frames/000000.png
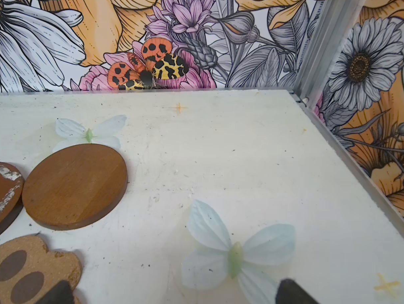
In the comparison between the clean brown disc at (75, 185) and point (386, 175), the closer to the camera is the clean brown disc at (75, 185).
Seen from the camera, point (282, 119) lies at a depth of 369 mm.
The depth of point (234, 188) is 258 mm.
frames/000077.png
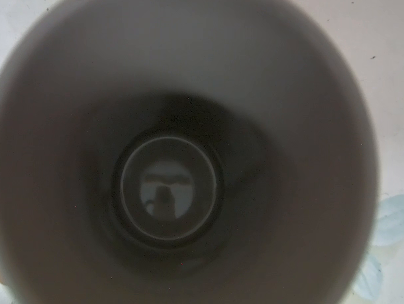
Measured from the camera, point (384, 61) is 208 mm away.
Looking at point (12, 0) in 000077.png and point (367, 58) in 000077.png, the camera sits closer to point (12, 0) in 000077.png.
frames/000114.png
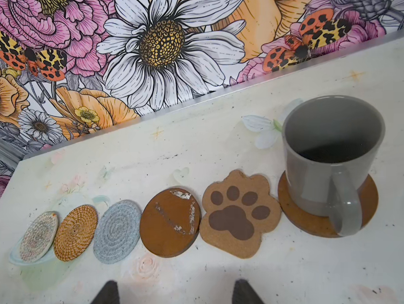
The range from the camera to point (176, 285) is 310 mm.
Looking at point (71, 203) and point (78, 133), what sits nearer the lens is point (71, 203).
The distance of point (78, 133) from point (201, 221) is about 509 mm.
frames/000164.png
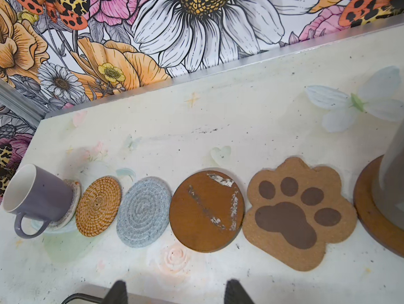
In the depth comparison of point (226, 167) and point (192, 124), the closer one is point (226, 167).
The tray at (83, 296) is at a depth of 301 mm.
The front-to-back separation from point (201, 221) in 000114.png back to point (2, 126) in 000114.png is 268 mm.
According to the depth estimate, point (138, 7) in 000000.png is 356 mm from the camera.
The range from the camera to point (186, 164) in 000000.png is 278 mm.
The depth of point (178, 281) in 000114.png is 312 mm.
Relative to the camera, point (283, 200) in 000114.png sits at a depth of 324 mm.
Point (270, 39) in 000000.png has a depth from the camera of 428 mm.
